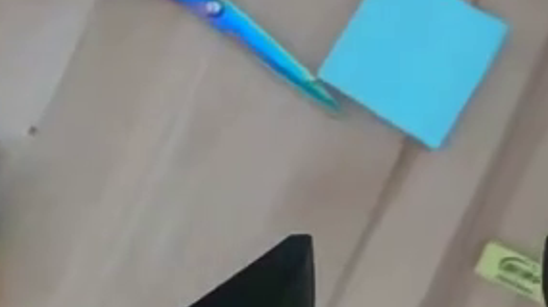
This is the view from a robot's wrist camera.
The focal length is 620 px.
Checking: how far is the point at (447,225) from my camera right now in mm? The point at (447,225) sits about 336 millimeters away.
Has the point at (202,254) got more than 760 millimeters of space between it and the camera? nope
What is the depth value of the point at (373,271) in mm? Roughly 341 millimeters.
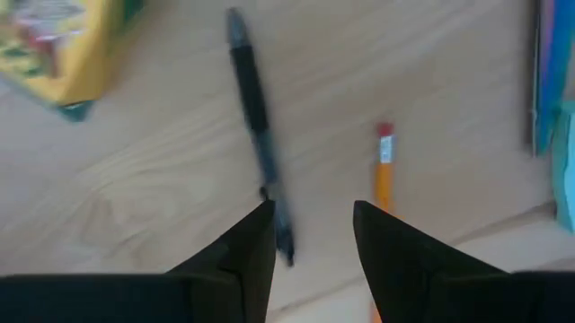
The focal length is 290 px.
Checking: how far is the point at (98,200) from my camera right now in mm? The point at (98,200) sits about 162 millimeters away.
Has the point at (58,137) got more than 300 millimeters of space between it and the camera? nope
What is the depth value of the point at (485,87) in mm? Roughly 140 millimeters.
